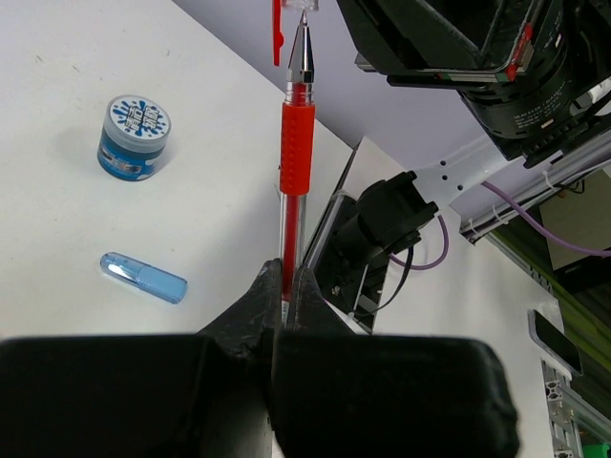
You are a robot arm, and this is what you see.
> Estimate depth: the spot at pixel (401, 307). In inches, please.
22.2 inches
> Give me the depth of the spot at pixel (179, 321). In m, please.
0.374 metres
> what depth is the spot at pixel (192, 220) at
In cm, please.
44.1 centimetres
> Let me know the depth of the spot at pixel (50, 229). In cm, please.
35.1 centimetres
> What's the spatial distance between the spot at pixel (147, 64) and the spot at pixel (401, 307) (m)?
0.512 metres
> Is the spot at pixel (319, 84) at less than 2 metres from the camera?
Yes
